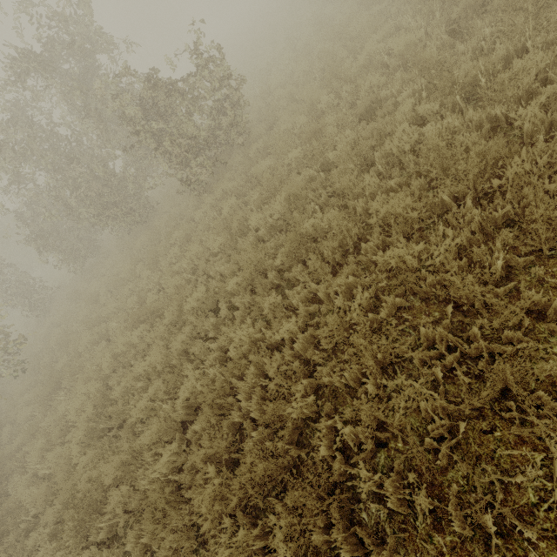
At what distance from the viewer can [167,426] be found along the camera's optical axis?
4.86 m

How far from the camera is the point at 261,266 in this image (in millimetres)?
5668

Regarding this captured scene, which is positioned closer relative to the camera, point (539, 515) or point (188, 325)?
point (539, 515)

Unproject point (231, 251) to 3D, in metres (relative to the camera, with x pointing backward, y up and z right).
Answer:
(-6.81, 0.65, -1.14)

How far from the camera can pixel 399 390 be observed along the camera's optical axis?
296 centimetres

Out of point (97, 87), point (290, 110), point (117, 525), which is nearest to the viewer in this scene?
point (117, 525)

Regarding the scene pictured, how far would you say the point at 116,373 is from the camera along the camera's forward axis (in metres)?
7.25

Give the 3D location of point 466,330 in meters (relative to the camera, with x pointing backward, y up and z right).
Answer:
(-3.12, -0.58, 2.11)

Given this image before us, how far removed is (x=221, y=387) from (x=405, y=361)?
2.96 meters

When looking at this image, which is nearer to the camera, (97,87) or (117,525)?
(117,525)

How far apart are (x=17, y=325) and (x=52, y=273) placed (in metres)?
4.80

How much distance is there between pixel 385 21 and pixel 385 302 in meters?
8.83

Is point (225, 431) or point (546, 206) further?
point (225, 431)

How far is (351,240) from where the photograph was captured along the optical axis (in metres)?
4.69

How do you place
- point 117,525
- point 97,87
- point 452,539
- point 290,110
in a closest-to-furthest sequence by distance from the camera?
1. point 452,539
2. point 117,525
3. point 97,87
4. point 290,110

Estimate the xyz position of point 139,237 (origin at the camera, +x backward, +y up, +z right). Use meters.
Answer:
(-12.52, 1.86, -6.24)

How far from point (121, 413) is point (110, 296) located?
6639 mm

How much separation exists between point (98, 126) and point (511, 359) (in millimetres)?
13023

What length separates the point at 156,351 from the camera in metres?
5.75

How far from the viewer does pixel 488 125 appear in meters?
3.93

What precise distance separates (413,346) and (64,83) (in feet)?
44.5

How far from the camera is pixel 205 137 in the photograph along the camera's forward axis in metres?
8.73

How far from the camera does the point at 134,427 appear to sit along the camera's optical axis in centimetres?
572
